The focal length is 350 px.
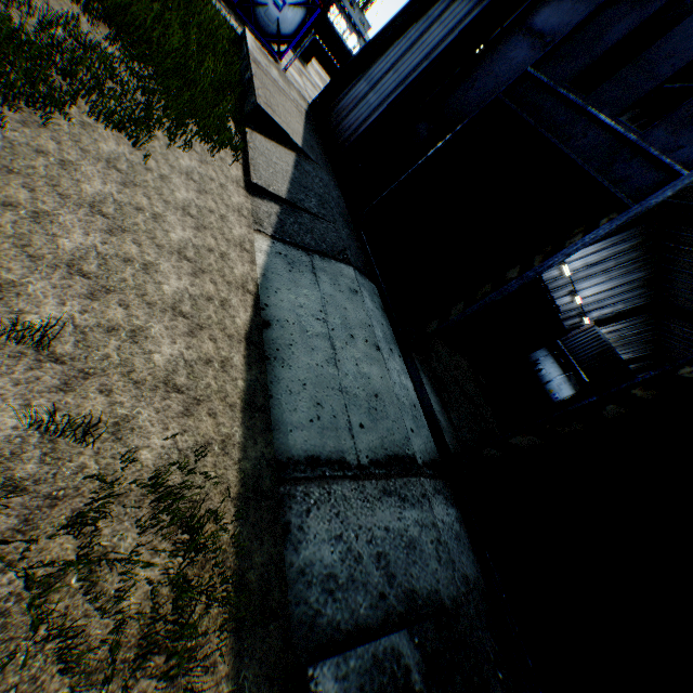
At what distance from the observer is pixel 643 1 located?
647 centimetres

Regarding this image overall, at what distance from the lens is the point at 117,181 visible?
4.37m

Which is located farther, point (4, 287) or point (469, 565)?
point (469, 565)

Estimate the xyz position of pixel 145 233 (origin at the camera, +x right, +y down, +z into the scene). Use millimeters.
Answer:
(-2475, -1394, 4270)

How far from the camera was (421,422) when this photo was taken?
6.02 m

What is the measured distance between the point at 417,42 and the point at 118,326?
43.5 feet

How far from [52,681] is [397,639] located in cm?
280

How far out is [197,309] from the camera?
427cm

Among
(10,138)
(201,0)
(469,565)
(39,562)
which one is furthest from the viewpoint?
(201,0)

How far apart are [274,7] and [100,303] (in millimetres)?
19957

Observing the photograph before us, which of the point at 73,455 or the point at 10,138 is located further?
the point at 10,138

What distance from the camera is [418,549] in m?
4.25

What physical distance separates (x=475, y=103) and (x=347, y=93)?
19.9 feet

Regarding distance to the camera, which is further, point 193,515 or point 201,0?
point 201,0

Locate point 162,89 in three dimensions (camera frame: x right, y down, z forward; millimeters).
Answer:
(-3377, -4731, 6375)

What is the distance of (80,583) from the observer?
221 centimetres

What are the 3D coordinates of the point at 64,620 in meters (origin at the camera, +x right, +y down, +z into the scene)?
(-1.58, 1.54, 1.94)

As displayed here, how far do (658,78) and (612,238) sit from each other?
66.0 feet

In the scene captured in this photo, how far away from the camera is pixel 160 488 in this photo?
9.41 feet

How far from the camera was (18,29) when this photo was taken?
4.02 meters

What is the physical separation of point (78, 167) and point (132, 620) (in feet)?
15.0

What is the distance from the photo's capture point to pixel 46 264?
3113 millimetres

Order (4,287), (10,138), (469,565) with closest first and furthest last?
(4,287) < (10,138) < (469,565)
